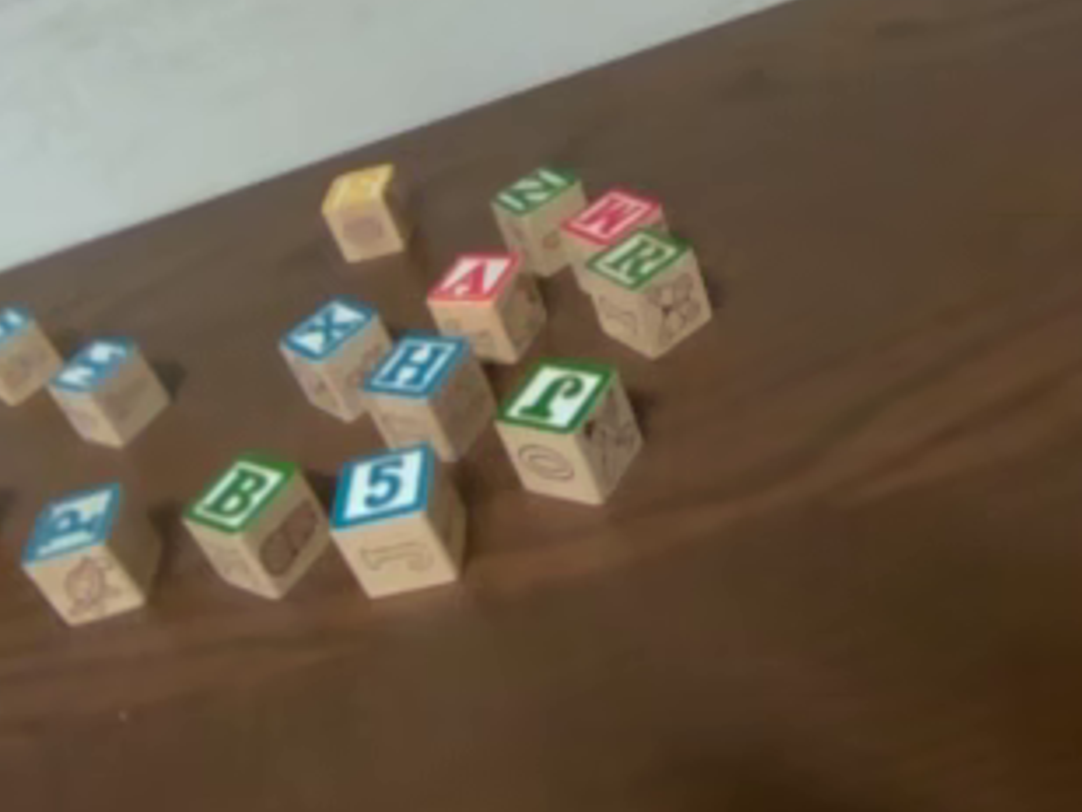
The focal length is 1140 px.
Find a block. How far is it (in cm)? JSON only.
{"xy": [253, 519], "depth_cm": 34.4}
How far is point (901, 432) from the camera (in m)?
0.329
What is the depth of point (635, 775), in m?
0.267
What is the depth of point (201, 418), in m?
0.455
